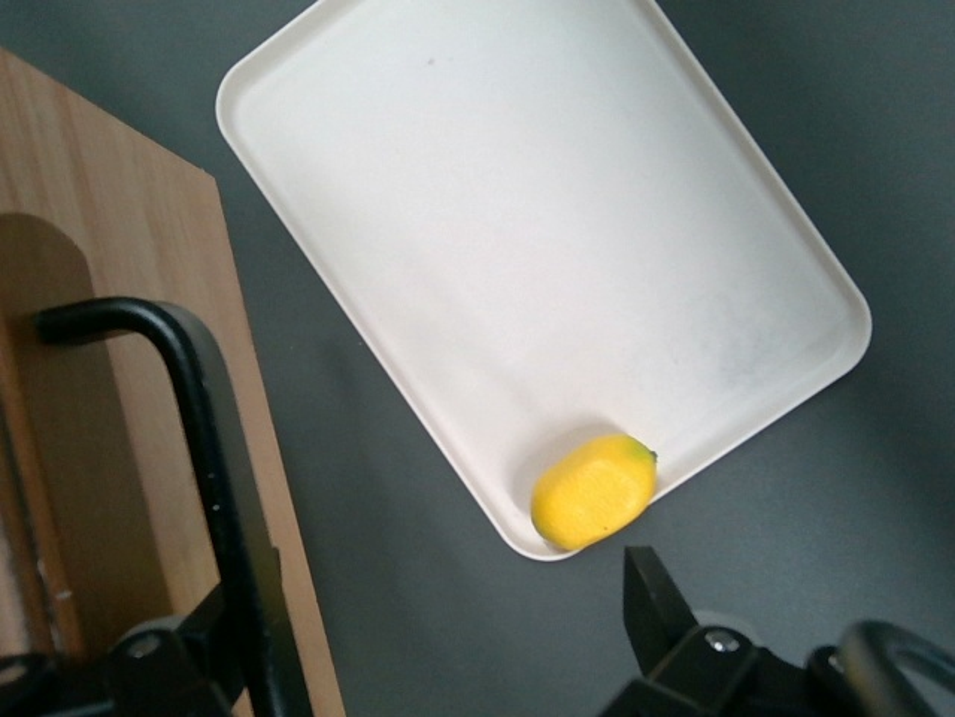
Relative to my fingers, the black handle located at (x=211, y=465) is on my left.
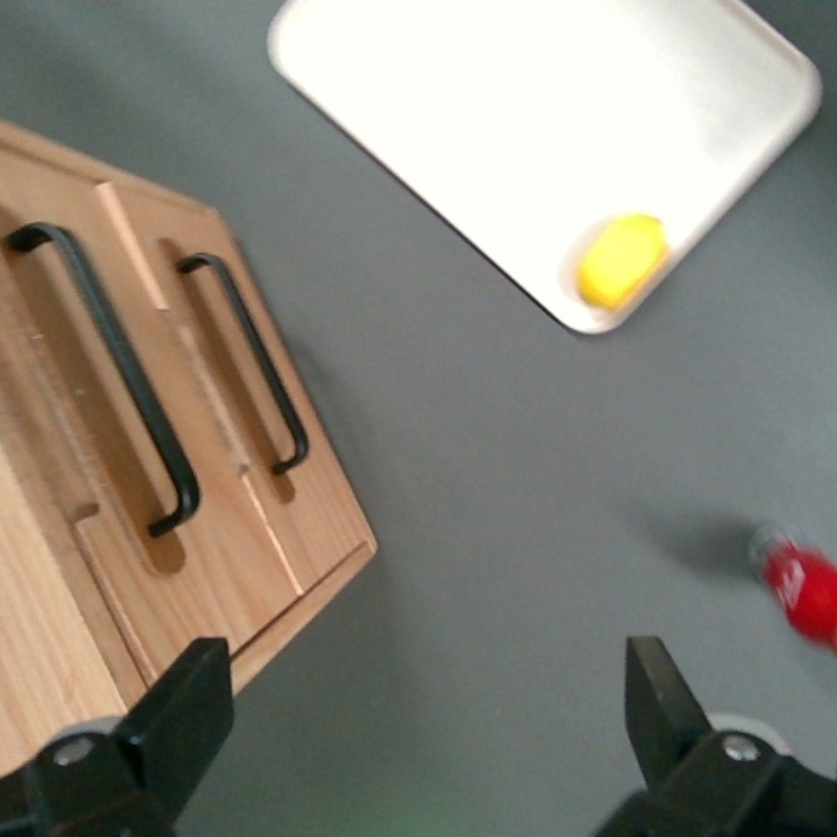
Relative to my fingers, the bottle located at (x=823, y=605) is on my right.
